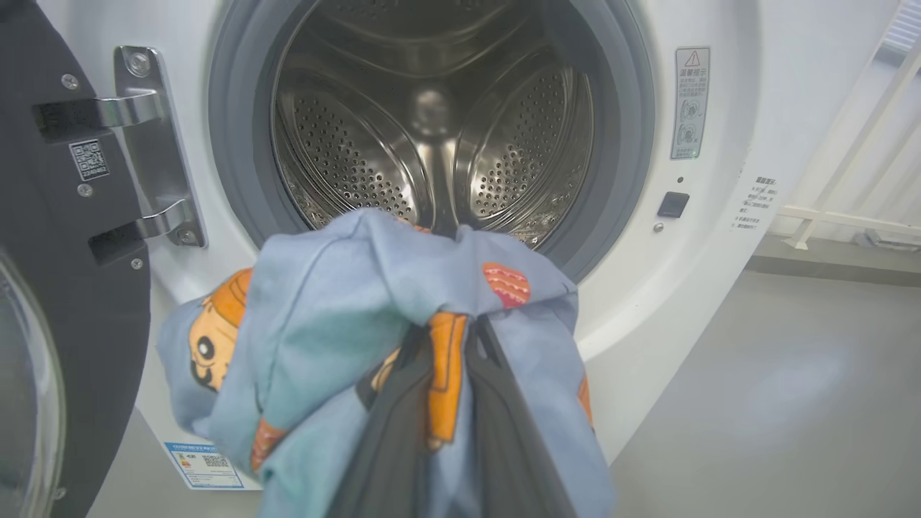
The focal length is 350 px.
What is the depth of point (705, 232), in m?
0.311
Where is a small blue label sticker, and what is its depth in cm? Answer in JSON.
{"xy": [206, 468], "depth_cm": 40.7}
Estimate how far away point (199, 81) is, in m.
0.229
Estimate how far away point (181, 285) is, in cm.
29.4
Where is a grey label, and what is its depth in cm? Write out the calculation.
Position in the image: (692, 58)
Opposite edges: (688, 158), (693, 48)
Size in the image = √((693 - 688)² + (158 - 48)²) = 110 px
Actual size ≈ 8.2 cm
Depth = focal length · actual size / size in the image = 350 · 8.2 / 110 = 26.1 cm
